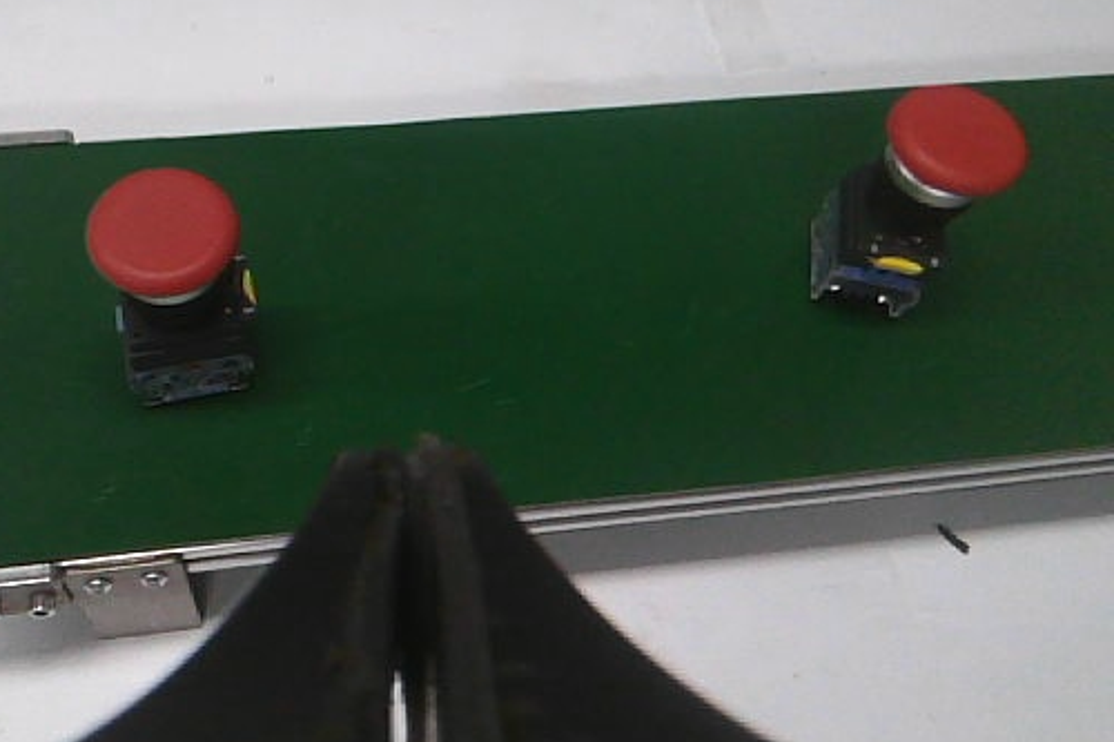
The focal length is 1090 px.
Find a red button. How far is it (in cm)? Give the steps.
Position in the image: (161, 232)
Edge pixels: (88, 233), (239, 233)
Apparent size = 239 - 88 = 151 px
Actual size ≈ 3.9 cm
Depth = focal length · actual size / apparent size = 1090 · 3.9 / 151 = 28.2 cm
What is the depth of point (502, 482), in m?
0.323
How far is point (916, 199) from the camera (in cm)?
32.8
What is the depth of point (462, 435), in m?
0.330
